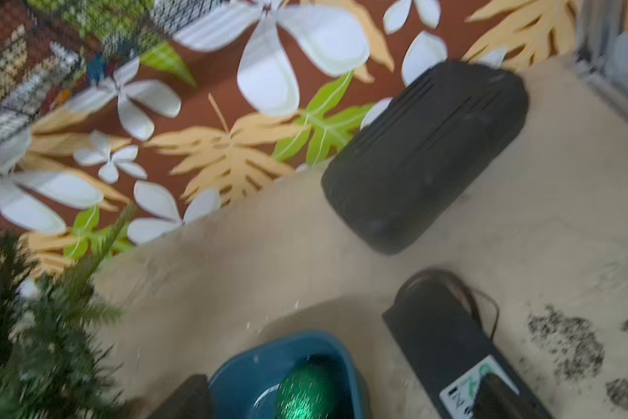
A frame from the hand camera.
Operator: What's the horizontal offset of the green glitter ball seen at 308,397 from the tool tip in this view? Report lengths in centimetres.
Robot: 2.9 cm to the left
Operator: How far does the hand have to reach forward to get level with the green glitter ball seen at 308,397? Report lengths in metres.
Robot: roughly 0.121 m
